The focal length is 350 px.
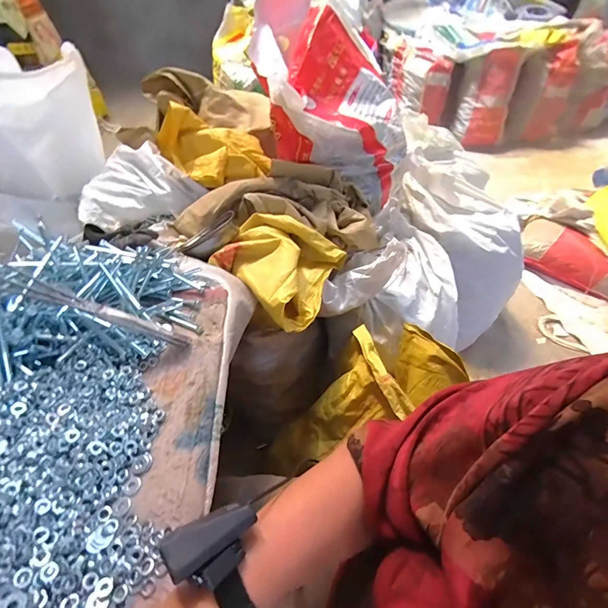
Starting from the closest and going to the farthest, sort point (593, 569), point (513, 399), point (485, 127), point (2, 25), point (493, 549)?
point (593, 569)
point (493, 549)
point (513, 399)
point (2, 25)
point (485, 127)

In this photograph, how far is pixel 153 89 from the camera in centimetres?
89.6

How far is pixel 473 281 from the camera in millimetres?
1068

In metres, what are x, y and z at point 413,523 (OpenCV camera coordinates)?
(0.080, 0.159, 0.255)

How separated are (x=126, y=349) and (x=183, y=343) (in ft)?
0.265

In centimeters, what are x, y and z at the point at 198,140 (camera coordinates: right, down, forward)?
(-25.4, -39.5, 84.9)

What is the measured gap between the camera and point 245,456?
0.912m

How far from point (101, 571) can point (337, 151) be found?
0.789 m

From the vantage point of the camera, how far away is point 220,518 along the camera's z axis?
27.8 cm

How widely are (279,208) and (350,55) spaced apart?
0.401m

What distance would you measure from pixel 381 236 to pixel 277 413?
0.517 metres

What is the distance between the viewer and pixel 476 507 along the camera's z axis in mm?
187

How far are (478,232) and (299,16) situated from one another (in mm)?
713

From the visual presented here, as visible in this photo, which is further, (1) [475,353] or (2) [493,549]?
(1) [475,353]

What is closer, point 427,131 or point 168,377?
point 168,377

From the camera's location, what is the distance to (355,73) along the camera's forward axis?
804 mm

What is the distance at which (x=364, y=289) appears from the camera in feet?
2.439

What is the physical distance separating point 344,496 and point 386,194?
743 millimetres

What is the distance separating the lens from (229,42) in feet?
6.590

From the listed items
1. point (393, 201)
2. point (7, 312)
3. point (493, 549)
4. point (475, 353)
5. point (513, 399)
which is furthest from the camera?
point (475, 353)

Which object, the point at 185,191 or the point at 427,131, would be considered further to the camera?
the point at 427,131

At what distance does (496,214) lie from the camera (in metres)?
1.041

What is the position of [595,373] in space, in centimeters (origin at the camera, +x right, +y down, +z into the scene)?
(14.5, 3.5, 17.6)
